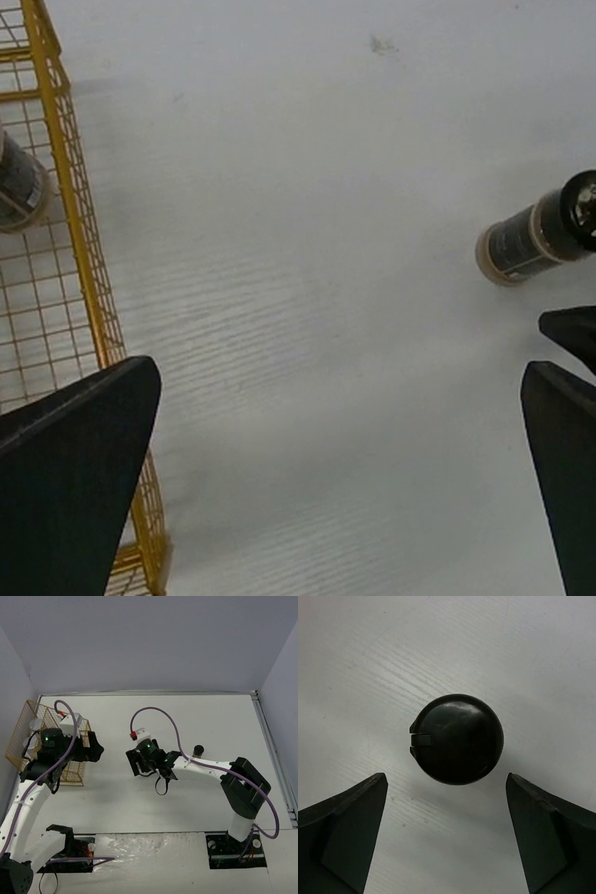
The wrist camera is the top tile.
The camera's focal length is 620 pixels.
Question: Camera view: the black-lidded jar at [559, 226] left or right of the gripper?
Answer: right

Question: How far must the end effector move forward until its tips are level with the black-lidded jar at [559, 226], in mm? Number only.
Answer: 131

